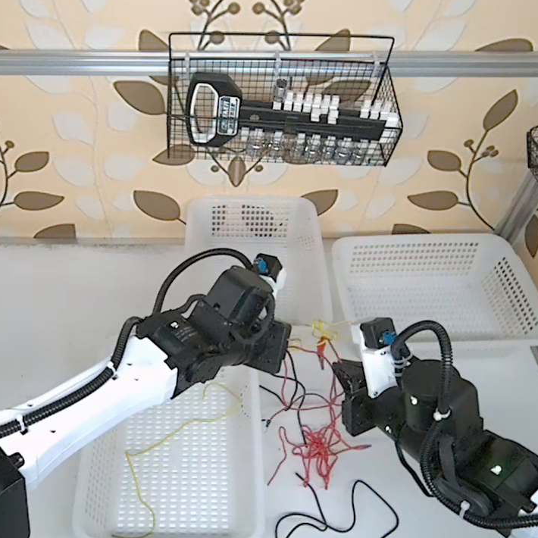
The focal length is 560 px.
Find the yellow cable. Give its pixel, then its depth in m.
(225, 415), 0.949 m
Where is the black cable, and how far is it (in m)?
(322, 518), 0.849 m
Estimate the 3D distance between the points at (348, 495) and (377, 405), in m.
0.256
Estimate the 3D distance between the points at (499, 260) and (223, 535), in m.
0.734
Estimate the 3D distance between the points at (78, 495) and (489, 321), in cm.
82.3
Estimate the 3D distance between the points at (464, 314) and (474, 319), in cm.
2.1
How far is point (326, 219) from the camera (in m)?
1.208
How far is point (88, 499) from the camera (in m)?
0.786
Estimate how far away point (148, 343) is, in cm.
56.4
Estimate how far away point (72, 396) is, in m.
0.497
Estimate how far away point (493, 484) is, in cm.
53.7
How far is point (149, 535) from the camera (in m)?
0.834
